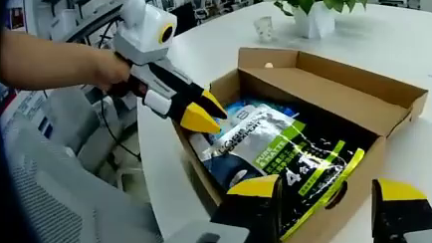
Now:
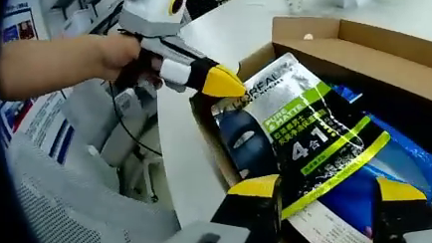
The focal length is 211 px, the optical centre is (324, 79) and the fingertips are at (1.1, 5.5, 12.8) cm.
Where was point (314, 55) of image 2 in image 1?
[269, 82]
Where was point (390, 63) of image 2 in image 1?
[334, 90]
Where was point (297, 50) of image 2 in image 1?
[256, 77]
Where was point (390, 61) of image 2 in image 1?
[334, 88]
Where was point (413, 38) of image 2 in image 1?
[355, 69]
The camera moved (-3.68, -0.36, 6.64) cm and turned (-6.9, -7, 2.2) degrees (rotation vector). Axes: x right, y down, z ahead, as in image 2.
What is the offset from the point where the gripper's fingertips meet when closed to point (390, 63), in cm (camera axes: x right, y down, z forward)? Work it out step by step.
In image 1: (334, 90)
Lens distortion: too large to triangulate
Depth ~ 28.7 cm
Right of the camera ~ 9.4 cm
Down from the camera ~ -2.4 cm
From the fingertips = (right, down, depth) - fingertips = (9.4, -2.4, 28.7) - (1.1, 5.5, 12.8) = (8.3, -7.9, 15.9) cm
Between the fingers? no
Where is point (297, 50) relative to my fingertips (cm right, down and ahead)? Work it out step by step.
In image 1: (256, 77)
Lens distortion: too large to triangulate
Depth ~ 26.9 cm
Right of the camera = (x - centre x) * depth / focal length = (297 - 324) * 26.9 / 211 = -3.4 cm
Down from the camera = (y - centre y) * depth / focal length = (50 - 79) * 26.9 / 211 = -3.7 cm
From the fingertips = (right, down, depth) - fingertips = (-3.4, -3.7, 26.9) - (1.1, 5.5, 12.8) = (-4.5, -9.2, 14.1) cm
Between the fingers? no
